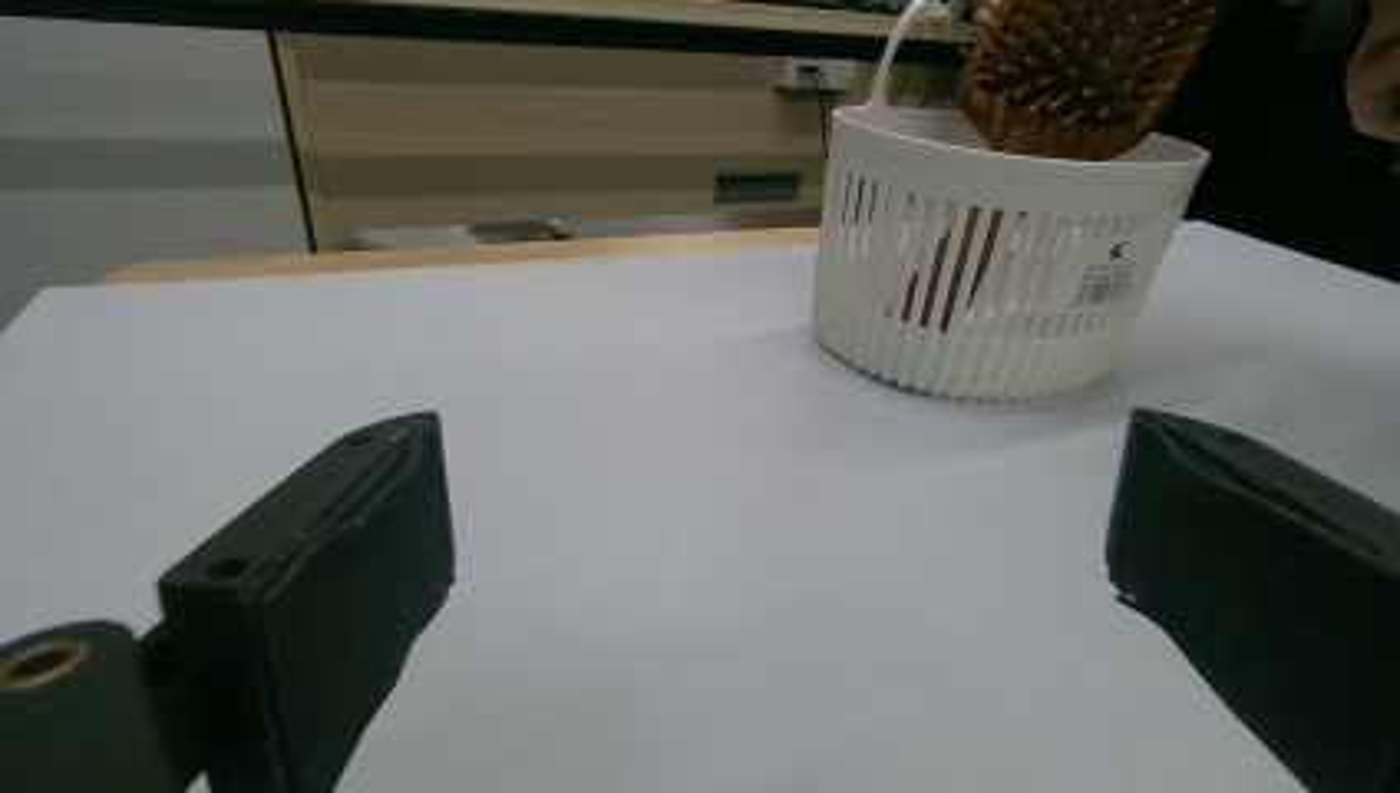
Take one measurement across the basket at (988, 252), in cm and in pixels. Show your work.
True size ≈ 14.3 cm
Edge pixels: (831, 154), (1135, 313)
Apparent size = √((1135 - 831)² + (313 - 154)²) = 343 px
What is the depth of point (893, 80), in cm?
150.6
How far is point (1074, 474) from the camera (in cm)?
26.1
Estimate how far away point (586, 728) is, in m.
0.16
